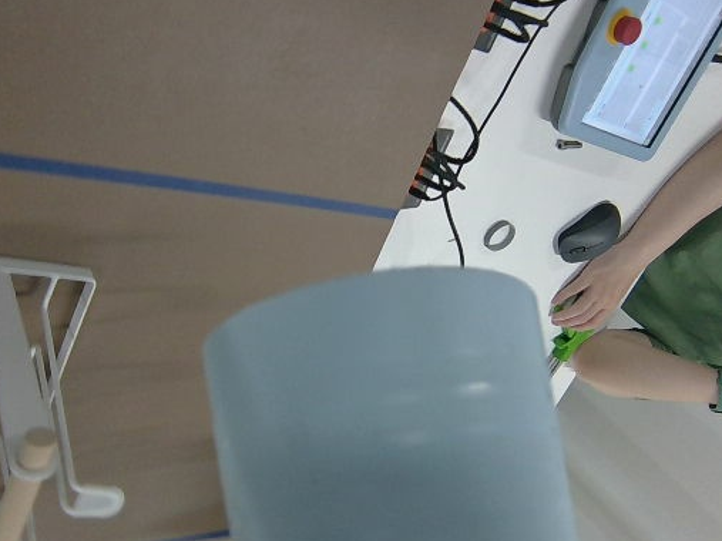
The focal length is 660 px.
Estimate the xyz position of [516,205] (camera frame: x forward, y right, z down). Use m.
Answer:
(0.834, 0.196, -0.082)

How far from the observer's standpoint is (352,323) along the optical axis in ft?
0.350

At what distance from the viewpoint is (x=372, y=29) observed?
459 millimetres

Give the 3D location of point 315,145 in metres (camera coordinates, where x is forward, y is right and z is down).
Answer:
(0.490, -0.034, -0.093)

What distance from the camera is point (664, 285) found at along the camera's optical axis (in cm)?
115.5

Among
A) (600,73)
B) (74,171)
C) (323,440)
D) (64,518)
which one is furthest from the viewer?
(600,73)

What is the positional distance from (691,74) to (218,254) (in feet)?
2.157

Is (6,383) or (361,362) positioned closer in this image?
(361,362)

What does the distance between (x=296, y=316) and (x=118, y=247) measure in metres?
0.375

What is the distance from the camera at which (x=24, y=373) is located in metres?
0.336

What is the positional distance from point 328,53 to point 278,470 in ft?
1.281

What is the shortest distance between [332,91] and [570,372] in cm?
86.7

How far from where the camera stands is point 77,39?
364mm

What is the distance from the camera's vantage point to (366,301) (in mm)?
108

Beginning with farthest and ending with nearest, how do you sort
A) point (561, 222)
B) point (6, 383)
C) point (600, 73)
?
point (561, 222) > point (600, 73) > point (6, 383)

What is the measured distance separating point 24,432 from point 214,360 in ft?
0.748

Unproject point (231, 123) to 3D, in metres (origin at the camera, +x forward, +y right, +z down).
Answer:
(0.442, -0.087, -0.099)

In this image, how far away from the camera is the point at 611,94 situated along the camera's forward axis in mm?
761

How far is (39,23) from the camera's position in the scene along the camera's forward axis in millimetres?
349

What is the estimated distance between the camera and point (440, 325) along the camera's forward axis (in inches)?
4.26

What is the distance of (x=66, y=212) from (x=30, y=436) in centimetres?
17.4

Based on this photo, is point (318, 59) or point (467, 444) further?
point (318, 59)

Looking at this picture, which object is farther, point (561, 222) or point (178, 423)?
point (561, 222)
